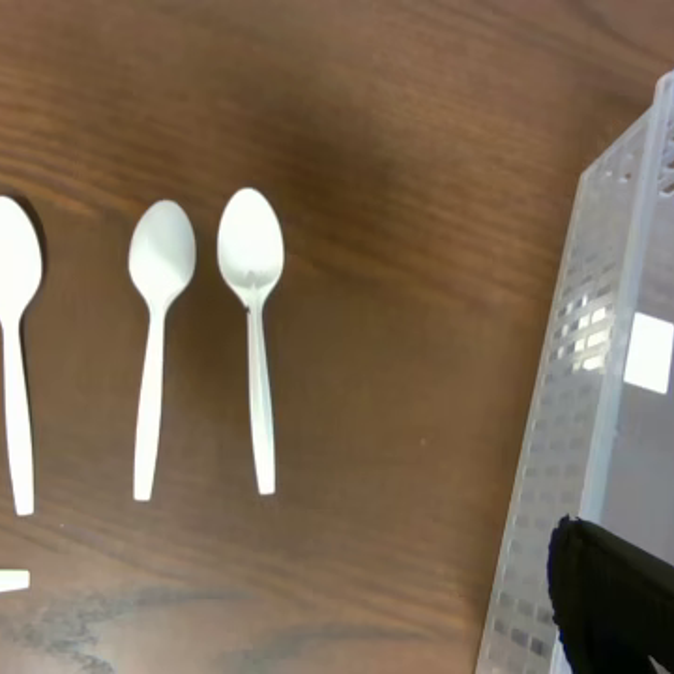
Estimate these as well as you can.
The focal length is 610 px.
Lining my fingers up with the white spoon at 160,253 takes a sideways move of 5.4 cm left.
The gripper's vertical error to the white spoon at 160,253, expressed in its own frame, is 3.6 cm down.
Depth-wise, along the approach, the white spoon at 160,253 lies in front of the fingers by 25.7 cm.
